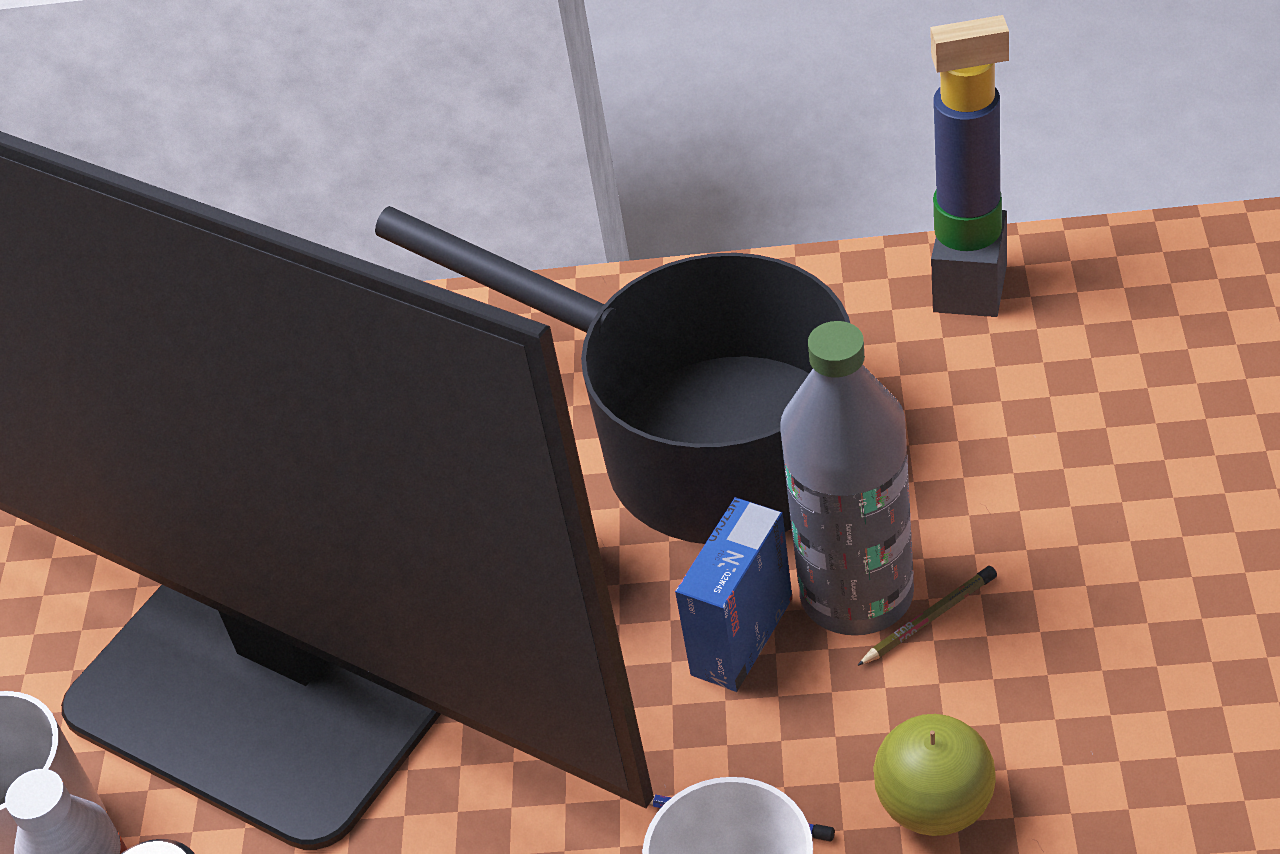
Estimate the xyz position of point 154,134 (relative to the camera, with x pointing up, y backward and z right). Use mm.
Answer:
(324, -2361, -538)

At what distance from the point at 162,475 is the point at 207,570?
3.22 inches

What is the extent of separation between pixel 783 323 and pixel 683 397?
0.275 feet

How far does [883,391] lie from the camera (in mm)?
1178

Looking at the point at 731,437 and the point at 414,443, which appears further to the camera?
the point at 731,437

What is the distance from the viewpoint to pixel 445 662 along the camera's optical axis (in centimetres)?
113.9

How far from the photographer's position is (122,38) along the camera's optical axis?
7.431 ft

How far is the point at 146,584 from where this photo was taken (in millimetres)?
1381

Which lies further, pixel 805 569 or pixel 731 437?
pixel 731 437

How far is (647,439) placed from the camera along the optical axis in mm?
1284

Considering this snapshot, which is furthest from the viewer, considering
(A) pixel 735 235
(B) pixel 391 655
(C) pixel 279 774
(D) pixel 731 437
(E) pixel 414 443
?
(A) pixel 735 235

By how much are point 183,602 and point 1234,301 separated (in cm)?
72.0

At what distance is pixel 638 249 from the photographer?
2.915 metres

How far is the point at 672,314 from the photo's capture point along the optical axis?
1412 mm

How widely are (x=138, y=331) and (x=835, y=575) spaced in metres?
0.427

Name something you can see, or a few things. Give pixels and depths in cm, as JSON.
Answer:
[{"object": "block", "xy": [970, 43], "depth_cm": 131.1}, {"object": "cylinder", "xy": [967, 158], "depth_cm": 136.3}]

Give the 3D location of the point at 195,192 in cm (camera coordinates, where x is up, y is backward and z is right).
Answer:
(26.7, -242.3, -50.5)

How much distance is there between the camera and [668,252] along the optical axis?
114.30 inches
